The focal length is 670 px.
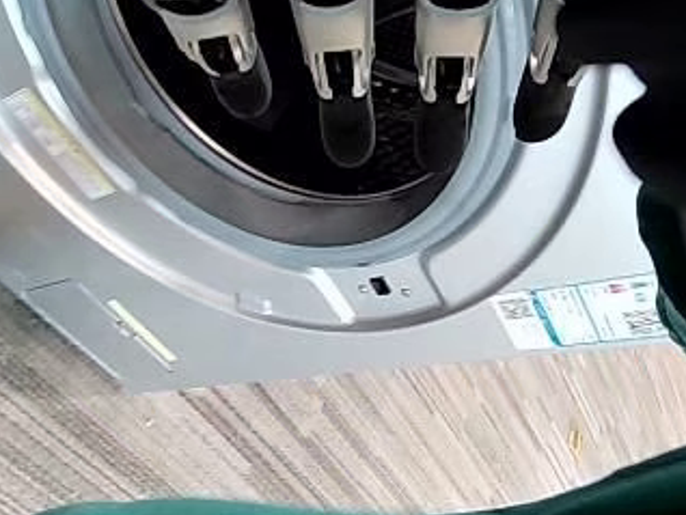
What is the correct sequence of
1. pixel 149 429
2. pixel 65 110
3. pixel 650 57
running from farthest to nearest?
1. pixel 149 429
2. pixel 65 110
3. pixel 650 57

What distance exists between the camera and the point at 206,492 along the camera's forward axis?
32.71 inches

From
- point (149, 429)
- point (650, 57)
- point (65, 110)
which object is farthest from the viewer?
point (149, 429)

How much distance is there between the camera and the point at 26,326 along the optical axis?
2.304ft

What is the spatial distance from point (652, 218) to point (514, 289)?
0.375m

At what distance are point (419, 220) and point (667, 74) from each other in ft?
1.291

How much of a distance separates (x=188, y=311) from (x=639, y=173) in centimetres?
55.3

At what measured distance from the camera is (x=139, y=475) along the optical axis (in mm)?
768

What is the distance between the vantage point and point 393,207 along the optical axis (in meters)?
0.469

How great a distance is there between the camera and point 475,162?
40.8cm

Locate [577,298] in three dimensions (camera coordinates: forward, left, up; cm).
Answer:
(44.5, -16.0, -2.7)

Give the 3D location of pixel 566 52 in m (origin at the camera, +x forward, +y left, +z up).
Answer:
(0.072, -0.024, 0.022)

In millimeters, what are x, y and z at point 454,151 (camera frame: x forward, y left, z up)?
(422, -71, 67)

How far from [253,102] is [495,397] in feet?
4.605

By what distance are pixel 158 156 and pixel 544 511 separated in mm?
449

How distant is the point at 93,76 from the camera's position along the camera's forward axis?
48.6cm

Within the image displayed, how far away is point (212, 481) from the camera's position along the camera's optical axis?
2.749ft

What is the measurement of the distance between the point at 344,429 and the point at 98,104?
0.687 metres

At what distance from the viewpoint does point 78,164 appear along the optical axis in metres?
0.521

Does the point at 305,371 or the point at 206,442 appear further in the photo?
the point at 206,442

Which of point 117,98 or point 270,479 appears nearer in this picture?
point 117,98

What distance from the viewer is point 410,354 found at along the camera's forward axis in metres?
0.544

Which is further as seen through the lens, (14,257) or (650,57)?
(14,257)
